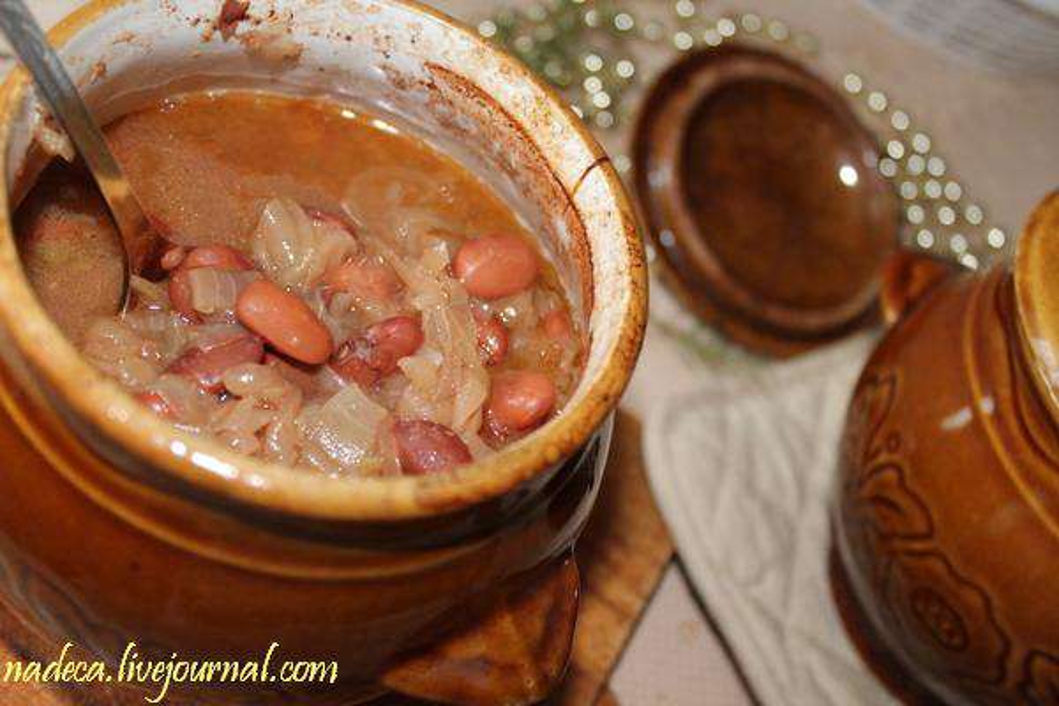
Operator: What width must the gripper clear to close on the wooden pot lid at [765, 198]?
Robot: 9.7 centimetres
Operator: Work out how far the red bean at [283, 322] is from the camera's viewpoint.
Robot: 32.9 centimetres
Operator: How far back from the lens is the wooden pot lid at [765, 198]?
Robot: 54.2 centimetres
Operator: Before I do anything, I need to know how wide the red bean at [283, 322] is.
Robot: 1.0 centimetres
Operator: What length does the red bean at [283, 322] have?
Robot: 2.1 centimetres
